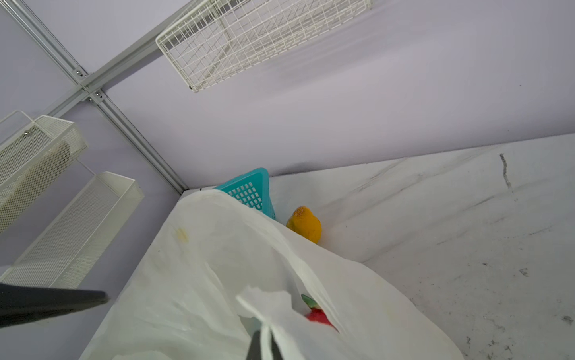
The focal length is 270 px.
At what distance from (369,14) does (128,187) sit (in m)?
0.60

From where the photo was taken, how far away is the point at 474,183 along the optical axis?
1.475ft

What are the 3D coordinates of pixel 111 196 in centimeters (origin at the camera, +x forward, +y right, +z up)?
(66.7, -46.3, -4.1)

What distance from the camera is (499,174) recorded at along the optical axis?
443 millimetres

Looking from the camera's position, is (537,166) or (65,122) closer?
(537,166)

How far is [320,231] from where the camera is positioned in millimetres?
501

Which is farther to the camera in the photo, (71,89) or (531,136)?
(71,89)

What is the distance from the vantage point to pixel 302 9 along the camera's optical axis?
0.42 metres

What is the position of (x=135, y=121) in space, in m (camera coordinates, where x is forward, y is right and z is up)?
(0.765, -0.451, 0.160)

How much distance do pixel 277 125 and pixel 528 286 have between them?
0.48 meters

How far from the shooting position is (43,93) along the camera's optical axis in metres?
0.62

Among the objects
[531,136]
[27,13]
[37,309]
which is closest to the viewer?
[37,309]

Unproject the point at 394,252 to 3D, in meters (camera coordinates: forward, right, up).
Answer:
(0.430, 0.166, -0.107)

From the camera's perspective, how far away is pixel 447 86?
461 millimetres

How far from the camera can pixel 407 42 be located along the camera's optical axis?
1.426 ft

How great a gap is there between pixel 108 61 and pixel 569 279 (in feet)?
2.93

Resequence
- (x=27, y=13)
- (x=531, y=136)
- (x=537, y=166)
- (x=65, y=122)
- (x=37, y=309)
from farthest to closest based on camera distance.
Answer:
1. (x=27, y=13)
2. (x=65, y=122)
3. (x=531, y=136)
4. (x=537, y=166)
5. (x=37, y=309)

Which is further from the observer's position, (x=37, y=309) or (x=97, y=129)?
(x=97, y=129)

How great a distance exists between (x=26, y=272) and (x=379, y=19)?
824mm

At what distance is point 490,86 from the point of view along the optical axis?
44.6cm

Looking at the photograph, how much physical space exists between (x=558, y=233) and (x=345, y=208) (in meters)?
0.28

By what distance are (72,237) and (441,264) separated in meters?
0.76

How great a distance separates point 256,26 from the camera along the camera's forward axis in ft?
1.48
